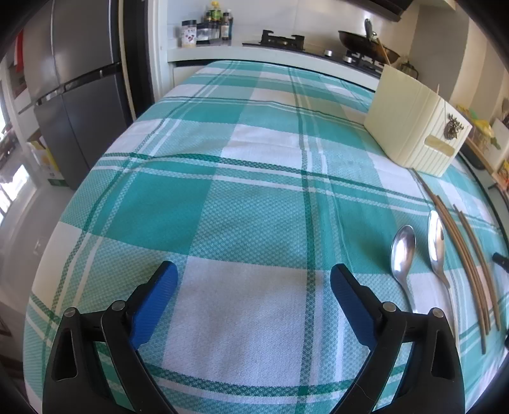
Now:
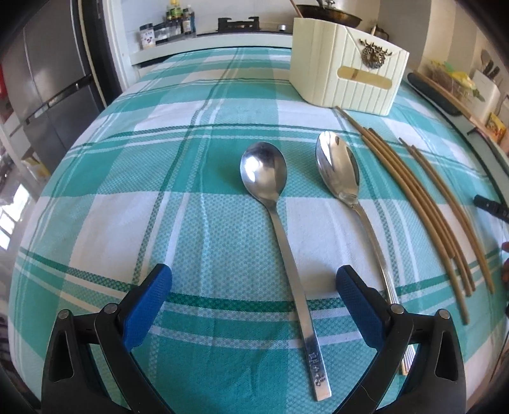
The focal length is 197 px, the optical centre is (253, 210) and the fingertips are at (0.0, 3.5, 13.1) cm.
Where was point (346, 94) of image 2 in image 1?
[423, 158]
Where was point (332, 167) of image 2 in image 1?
[436, 247]
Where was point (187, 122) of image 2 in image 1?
[297, 165]
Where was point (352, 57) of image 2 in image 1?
[438, 128]
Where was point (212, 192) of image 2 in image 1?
[361, 271]
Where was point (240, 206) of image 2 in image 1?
[385, 287]
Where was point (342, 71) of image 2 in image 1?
[428, 139]
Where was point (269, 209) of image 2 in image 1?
[405, 288]
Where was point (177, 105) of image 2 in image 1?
[266, 131]
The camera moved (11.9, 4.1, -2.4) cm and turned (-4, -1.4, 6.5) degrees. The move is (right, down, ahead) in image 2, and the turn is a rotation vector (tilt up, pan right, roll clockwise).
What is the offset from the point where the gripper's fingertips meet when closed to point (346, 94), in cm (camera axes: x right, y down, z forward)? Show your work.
Match in image 1: (423, 158)
Lens distortion: too large to triangulate
Estimated depth ≈ 21.5 cm
Right of the camera ≈ 12.9 cm
Down from the camera ≈ -16.1 cm
From the fingertips = (right, down, depth) - fingertips = (12.9, -16.1, 21.5) - (0.0, 3.5, 13.1) = (12.9, -19.6, 8.4) cm
Between the fingers? no
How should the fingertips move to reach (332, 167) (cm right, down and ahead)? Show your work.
Match in image 1: (436, 247)
Lens distortion: too large to triangulate
Estimated depth ≈ 14.5 cm
Right of the camera ≈ 6.3 cm
Down from the camera ≈ -3.5 cm
From the fingertips = (right, down, depth) - fingertips = (6.3, -3.5, 14.5) - (0.0, 3.5, 13.1) = (6.3, -7.0, 1.4) cm
Between the fingers? no
